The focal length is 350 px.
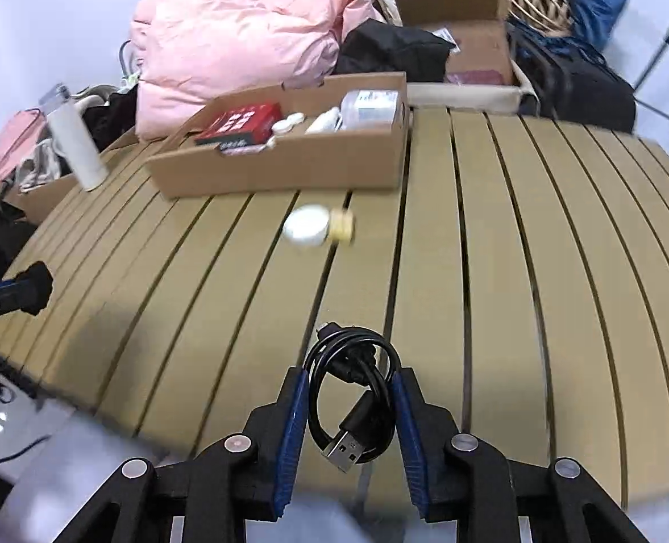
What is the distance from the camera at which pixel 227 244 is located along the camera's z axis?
0.340 m

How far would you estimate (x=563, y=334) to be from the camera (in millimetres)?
214

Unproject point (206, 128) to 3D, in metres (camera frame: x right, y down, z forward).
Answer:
(-0.201, -0.224, 0.490)

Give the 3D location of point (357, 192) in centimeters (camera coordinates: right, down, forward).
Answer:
(2.4, -8.3, 36.2)

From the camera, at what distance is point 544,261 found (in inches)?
10.31

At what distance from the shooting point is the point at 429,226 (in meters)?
0.311

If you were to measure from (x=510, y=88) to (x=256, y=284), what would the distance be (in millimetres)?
515

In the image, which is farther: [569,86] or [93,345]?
[569,86]

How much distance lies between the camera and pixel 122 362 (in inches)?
10.38

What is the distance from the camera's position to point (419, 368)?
0.729 ft

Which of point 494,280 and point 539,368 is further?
point 494,280

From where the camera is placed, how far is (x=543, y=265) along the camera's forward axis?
26.0 centimetres

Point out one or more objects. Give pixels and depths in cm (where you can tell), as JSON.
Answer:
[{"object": "white-lidded jar", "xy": [320, 226], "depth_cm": 31.1}, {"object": "coiled black USB cable", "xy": [351, 402]}]

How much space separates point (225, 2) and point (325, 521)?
0.782m

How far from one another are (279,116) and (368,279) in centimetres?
35.3

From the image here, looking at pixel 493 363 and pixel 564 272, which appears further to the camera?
pixel 564 272

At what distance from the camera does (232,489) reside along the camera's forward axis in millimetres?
60

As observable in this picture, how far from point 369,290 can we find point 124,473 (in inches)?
9.05
